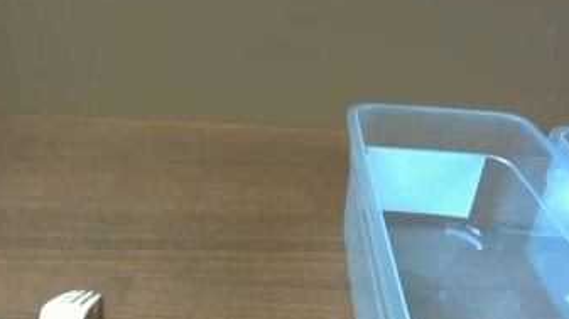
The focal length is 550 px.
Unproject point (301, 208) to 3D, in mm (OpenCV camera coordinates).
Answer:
(13, 42, 466)

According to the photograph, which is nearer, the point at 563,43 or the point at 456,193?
the point at 456,193

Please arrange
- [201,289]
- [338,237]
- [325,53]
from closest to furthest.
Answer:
1. [201,289]
2. [338,237]
3. [325,53]

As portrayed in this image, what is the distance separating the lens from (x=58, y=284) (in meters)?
0.356

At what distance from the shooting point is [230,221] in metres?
0.441

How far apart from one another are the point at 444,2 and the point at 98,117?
1.247 feet

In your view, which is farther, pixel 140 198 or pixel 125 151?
pixel 125 151

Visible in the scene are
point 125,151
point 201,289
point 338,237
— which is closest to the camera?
point 201,289

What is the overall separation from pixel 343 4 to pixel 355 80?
8.0 cm

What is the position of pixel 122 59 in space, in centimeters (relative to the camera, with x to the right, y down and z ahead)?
(-17.4, -10.6, 58.2)

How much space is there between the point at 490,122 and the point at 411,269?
0.401ft

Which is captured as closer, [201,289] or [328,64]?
[201,289]

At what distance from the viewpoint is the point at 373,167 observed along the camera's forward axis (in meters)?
0.438

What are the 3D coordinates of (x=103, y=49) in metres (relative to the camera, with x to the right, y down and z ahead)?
(-0.193, -0.116, 0.575)

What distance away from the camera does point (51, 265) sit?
0.371 metres

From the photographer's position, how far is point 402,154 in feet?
1.422

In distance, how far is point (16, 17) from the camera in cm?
55.7

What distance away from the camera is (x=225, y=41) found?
577 mm

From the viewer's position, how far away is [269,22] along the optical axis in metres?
0.571

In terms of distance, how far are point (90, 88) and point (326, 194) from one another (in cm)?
29.3

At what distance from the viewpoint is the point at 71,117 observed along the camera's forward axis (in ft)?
1.967

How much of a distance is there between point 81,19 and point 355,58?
28.7cm

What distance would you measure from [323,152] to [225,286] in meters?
0.230
